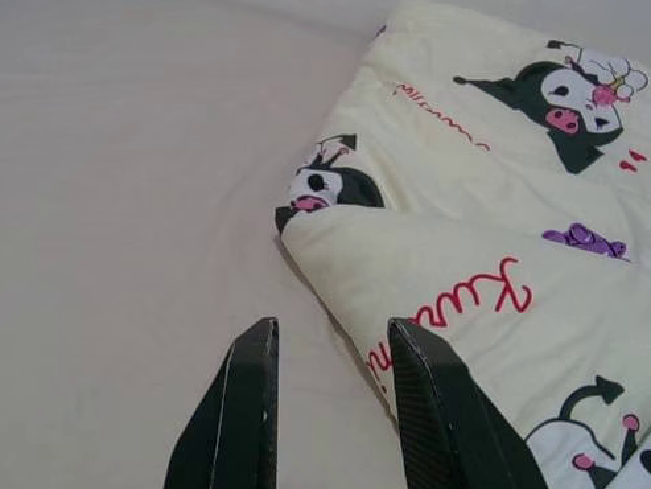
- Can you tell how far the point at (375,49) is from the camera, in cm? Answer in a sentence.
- Measured from the camera, the point at (375,49) is 81.0cm away.
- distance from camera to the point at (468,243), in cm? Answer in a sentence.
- Relative to the camera, the point at (468,243) sits at a depth of 45.0cm.
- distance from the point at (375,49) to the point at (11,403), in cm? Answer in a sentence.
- A straight line from the point at (375,49) to the point at (11,403) would be 66.2cm long.
